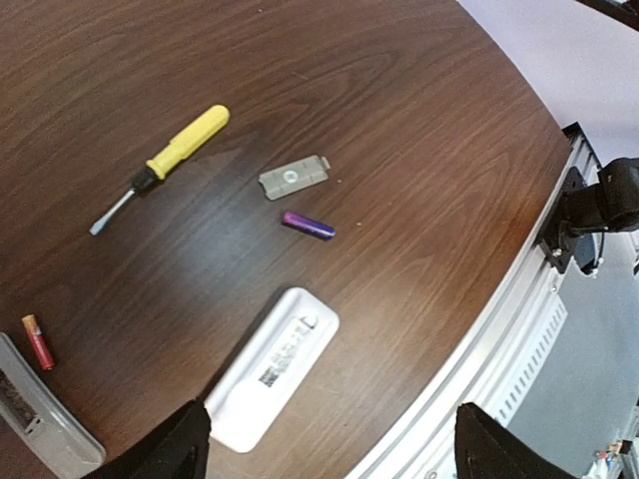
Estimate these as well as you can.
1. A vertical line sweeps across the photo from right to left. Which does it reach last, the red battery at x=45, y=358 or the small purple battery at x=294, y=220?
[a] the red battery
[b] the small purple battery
a
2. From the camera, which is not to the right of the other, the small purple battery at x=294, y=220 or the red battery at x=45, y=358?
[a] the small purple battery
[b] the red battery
b
